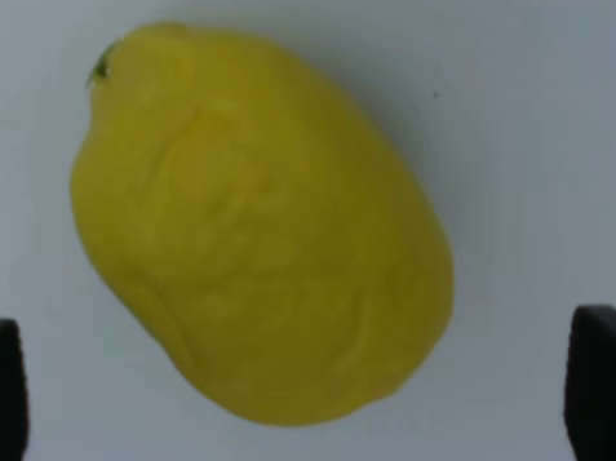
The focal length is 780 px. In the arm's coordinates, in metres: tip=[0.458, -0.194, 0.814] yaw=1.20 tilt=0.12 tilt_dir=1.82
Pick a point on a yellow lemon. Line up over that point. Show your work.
Yellow lemon: pixel (257, 230)
Spot straight below the gripper: (267, 271)
Offset right in the picture ≈ -0.002 m
Offset up in the picture ≈ 0.007 m
Picture right, in the arm's axes = (cos(yaw), sin(yaw)) = (cos(1.20), sin(1.20)) = (0.362, 0.932)
Picture up, in the arm's axes = (-sin(yaw), cos(yaw)) = (-0.932, 0.362)
Move = offset right * picture right + offset up * picture up = -0.002 * (0.362, 0.932) + 0.007 * (-0.932, 0.362) = (-0.007, 0.001) m
Target = tip + move = (0.458, -0.194) + (-0.007, 0.001) = (0.451, -0.193) m
Length of the move = sqrt((-0.007)^2 + 0.001^2) = 0.007 m
Lined up before the move (within 0.02 m)? 0.007 < 0.02, so yes
